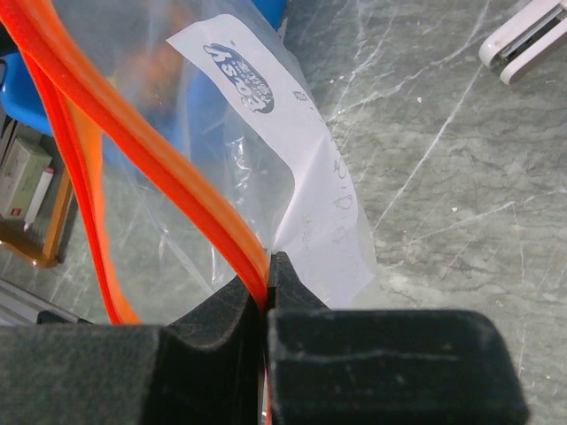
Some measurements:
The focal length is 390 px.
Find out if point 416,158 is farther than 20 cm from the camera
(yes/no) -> yes
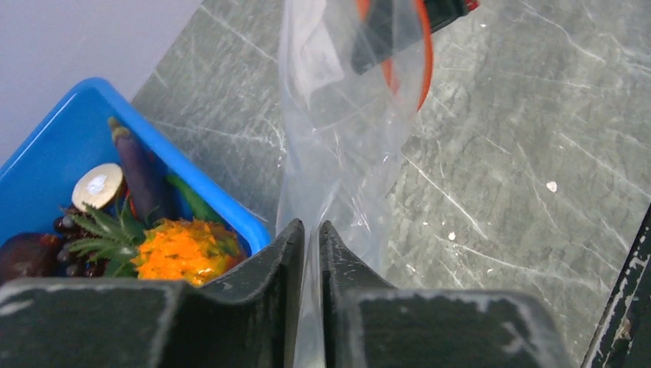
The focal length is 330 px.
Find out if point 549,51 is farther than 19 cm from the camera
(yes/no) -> yes
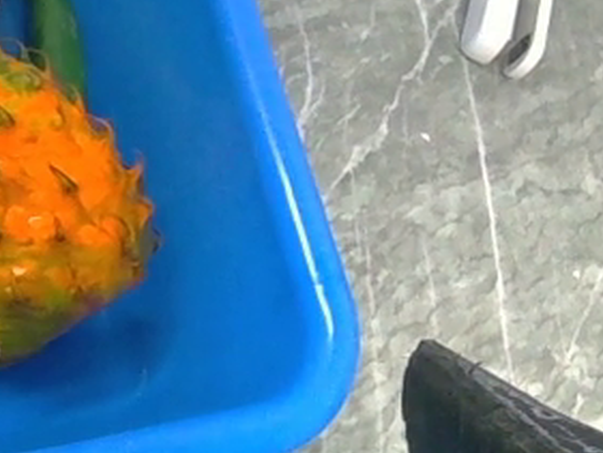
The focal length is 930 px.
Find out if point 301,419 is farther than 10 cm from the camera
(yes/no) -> yes
